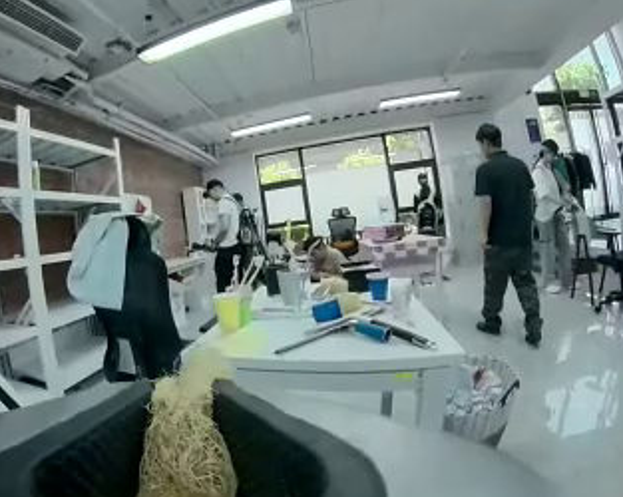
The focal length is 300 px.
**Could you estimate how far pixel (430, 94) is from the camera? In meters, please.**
4.114 m

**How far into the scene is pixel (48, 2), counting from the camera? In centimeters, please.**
117.1 cm

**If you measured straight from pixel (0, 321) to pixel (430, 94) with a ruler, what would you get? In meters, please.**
5.416 m

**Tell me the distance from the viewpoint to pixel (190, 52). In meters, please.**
2.500 m

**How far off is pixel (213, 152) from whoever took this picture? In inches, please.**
204.7 in

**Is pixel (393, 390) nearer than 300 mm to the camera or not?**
no

